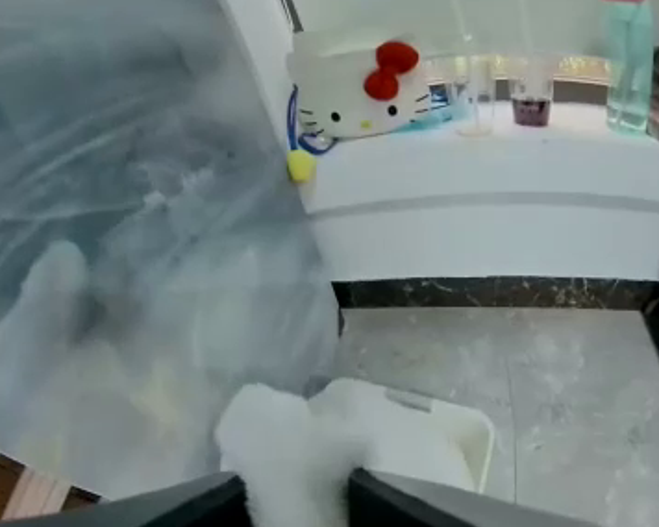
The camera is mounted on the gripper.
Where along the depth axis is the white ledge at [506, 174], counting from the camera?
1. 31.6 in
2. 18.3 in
2. 18.3 in
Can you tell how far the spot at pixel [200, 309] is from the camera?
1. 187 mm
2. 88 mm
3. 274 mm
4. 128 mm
3. 274 mm
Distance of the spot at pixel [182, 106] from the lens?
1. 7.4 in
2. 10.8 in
2. 10.8 in
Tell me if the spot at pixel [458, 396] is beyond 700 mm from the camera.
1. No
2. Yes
1. No
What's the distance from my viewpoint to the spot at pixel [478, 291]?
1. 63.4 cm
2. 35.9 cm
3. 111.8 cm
1. 63.4 cm
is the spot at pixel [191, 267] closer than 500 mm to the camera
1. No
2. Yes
2. Yes
